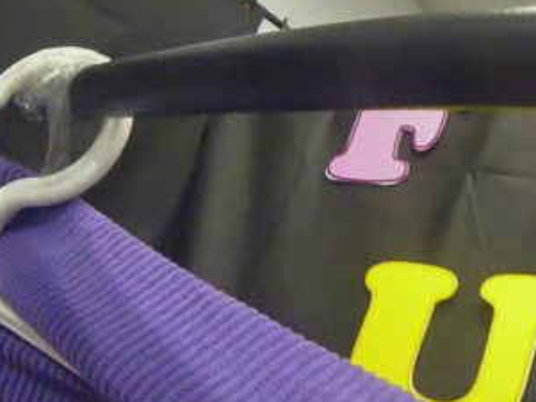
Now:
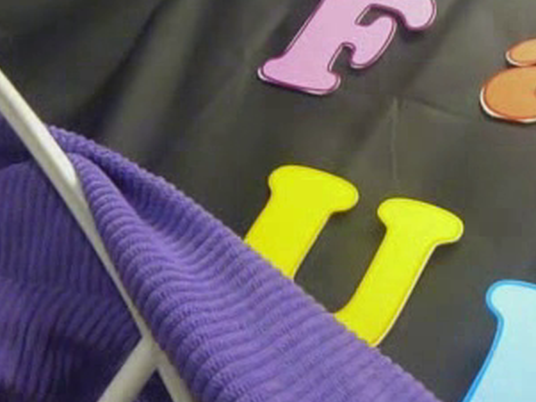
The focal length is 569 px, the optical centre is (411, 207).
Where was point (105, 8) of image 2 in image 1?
[155, 137]
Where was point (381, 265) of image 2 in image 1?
[497, 345]
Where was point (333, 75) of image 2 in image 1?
[401, 162]
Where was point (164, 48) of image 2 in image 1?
[224, 163]
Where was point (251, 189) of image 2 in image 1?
[350, 294]
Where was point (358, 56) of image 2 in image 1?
[420, 137]
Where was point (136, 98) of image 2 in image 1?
[212, 224]
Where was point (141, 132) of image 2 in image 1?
[226, 256]
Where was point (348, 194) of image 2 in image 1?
[447, 281]
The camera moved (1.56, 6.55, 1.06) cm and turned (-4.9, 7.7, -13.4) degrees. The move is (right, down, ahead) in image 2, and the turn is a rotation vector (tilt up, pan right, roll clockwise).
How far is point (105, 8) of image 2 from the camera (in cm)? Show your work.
Match in image 1: (155, 137)
Lens distortion: too large to triangulate
Depth by eye: about 104.0 cm
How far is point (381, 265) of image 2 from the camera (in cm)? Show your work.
Match in image 1: (497, 345)
Lens distortion: too large to triangulate
Depth by eye: about 74.5 cm
